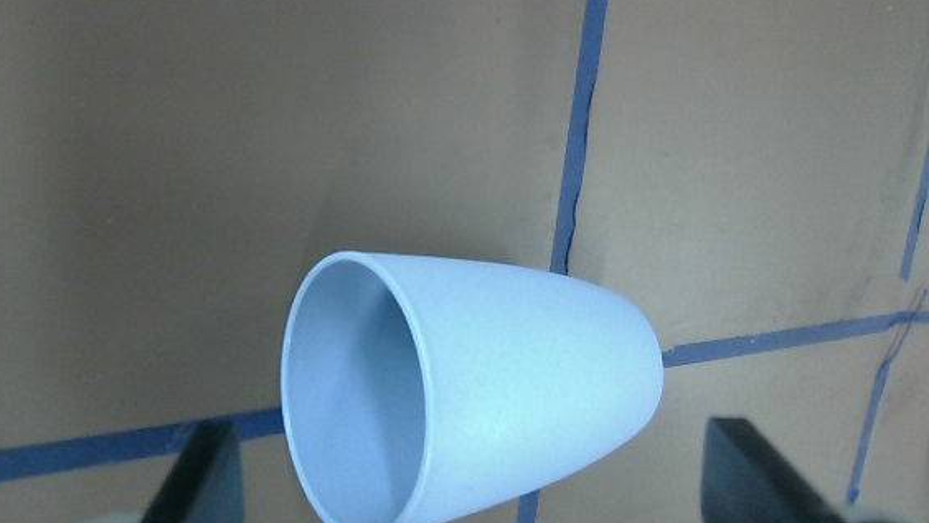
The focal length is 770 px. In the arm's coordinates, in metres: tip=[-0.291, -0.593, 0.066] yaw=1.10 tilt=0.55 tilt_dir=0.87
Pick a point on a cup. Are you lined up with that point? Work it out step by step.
Cup: pixel (451, 385)
Going straight down, the gripper lands at: (435, 407)
Gap right in the image ≈ 0.005 m
Gap up in the image ≈ 0.003 m
Image right, in the arm's axes = (cos(yaw), sin(yaw)) = (cos(1.10), sin(1.10)) = (0.454, 0.891)
Image up, in the arm's axes = (-sin(yaw), cos(yaw)) = (-0.891, 0.454)
Move = gap right × image right + gap up × image up = 0.005 × (0.454, 0.891) + 0.003 × (-0.891, 0.454) = (0.000, 0.006) m
Target = tip + move = (-0.291, -0.593) + (0.000, 0.006) = (-0.291, -0.587) m
Length of the move = √(0.000² + 0.006²) = 0.006 m
Lined up (within 0.02 m)? 0.006 < 0.02, so yes
